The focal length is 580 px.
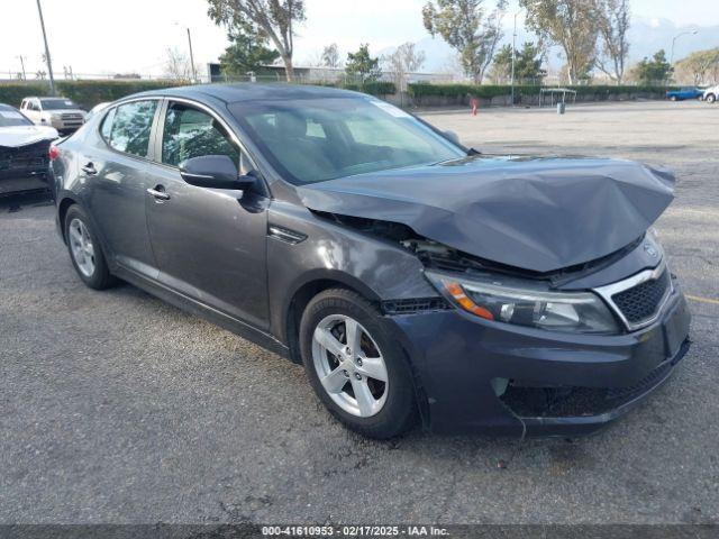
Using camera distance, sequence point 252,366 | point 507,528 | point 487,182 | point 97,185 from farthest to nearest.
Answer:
point 97,185 > point 252,366 > point 487,182 > point 507,528

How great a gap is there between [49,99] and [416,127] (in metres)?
25.8

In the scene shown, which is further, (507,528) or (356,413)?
(356,413)

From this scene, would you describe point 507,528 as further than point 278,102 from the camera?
No

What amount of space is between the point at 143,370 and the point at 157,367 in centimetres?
9

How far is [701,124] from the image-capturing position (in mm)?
23219

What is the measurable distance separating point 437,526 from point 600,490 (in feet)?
2.31

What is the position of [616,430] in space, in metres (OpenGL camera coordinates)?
(1.21, -0.76, -2.72)

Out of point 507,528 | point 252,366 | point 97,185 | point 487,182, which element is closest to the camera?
point 507,528

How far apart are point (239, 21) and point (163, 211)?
157 feet

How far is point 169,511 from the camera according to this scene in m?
2.34

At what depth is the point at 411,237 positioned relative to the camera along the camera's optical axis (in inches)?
98.5

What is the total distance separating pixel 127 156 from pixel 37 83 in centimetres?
4226

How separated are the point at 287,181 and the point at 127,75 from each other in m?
56.0

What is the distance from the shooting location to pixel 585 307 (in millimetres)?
2264

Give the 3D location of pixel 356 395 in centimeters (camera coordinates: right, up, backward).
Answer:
(-1, -60, -273)

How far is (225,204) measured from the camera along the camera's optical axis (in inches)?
126

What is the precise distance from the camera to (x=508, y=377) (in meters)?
2.26

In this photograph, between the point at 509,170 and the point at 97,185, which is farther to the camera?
the point at 97,185

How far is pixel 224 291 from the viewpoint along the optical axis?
3.34 metres

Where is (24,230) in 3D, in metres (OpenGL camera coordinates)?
(-4.22, 0.49, -7.27)

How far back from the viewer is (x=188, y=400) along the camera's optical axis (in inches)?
126

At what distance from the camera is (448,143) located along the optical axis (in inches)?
163
